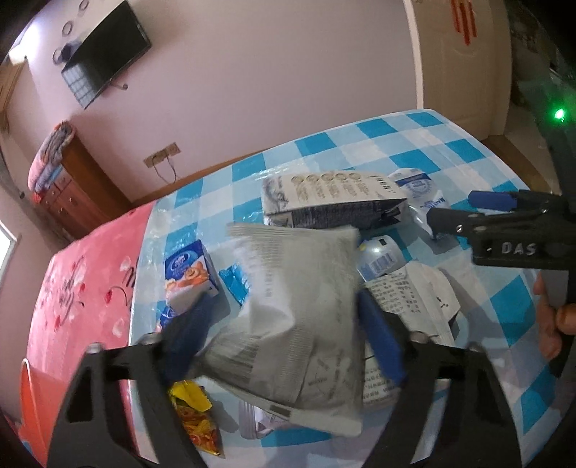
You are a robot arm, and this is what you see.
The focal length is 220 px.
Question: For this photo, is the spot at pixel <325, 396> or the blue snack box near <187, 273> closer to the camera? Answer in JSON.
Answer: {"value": "spot at pixel <325, 396>"}

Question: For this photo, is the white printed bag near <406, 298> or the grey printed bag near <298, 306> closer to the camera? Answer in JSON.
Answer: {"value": "grey printed bag"}

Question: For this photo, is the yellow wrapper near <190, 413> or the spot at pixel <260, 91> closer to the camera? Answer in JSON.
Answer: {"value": "yellow wrapper near <190, 413>"}

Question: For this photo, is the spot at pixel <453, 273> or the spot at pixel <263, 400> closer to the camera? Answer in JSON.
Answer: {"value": "spot at pixel <263, 400>"}

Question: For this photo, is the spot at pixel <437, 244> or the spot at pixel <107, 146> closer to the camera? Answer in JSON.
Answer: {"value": "spot at pixel <437, 244>"}

